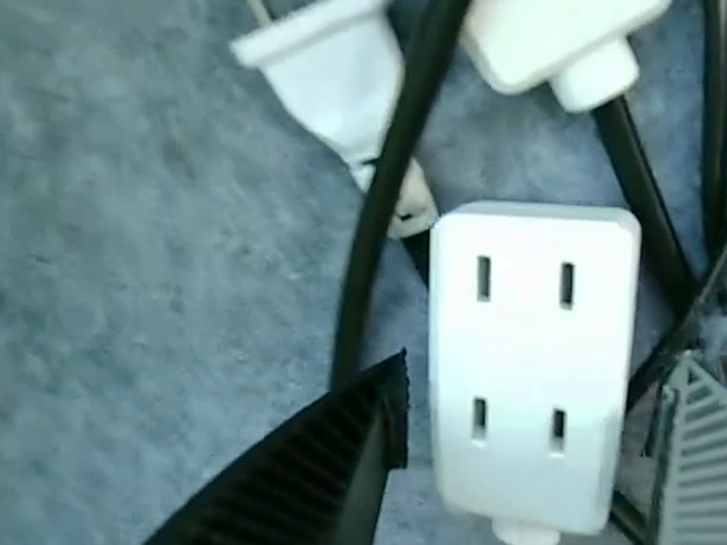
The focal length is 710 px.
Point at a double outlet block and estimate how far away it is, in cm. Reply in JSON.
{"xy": [531, 357], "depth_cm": 11.0}
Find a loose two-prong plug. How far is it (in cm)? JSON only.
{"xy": [321, 59], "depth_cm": 10.2}
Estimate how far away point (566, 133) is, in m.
0.115
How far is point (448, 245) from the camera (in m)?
0.108
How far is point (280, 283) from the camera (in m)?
0.129
